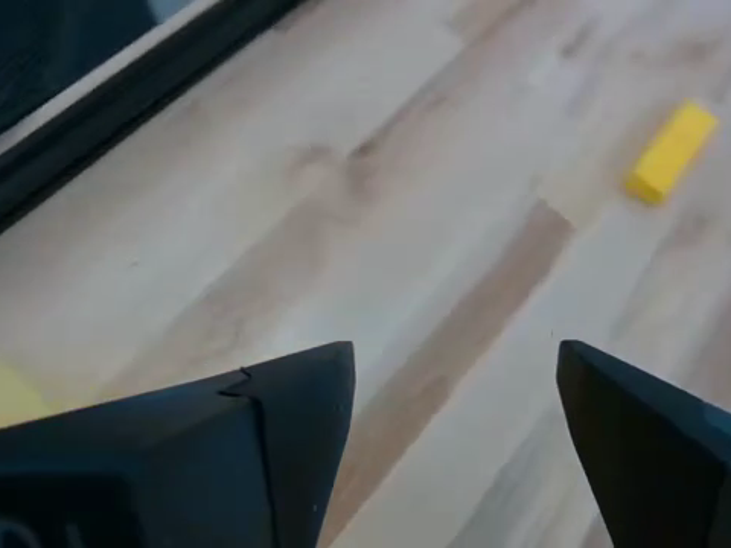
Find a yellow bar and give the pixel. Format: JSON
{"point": [670, 151]}
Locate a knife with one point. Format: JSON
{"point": null}
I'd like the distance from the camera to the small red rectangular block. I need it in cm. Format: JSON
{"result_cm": null}
